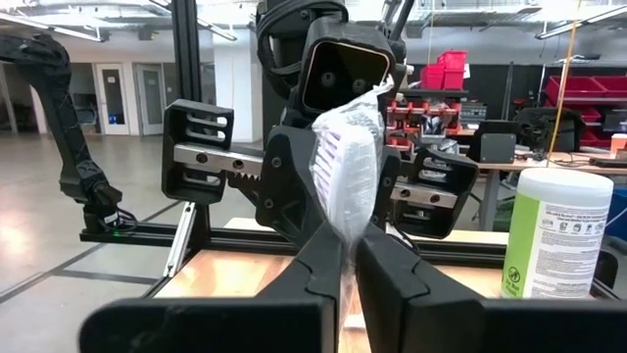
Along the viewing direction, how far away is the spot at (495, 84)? Roughly 4.518 m
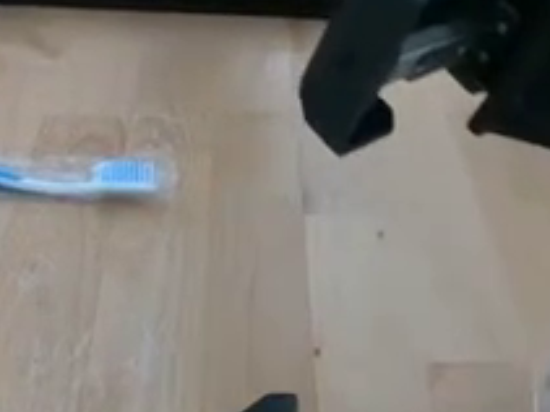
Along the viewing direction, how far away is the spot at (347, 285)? Roughly 0.388 m
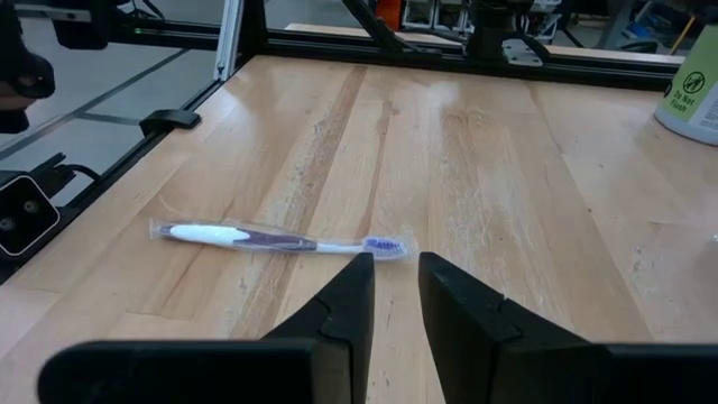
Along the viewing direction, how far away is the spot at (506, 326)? Roughly 0.063 m
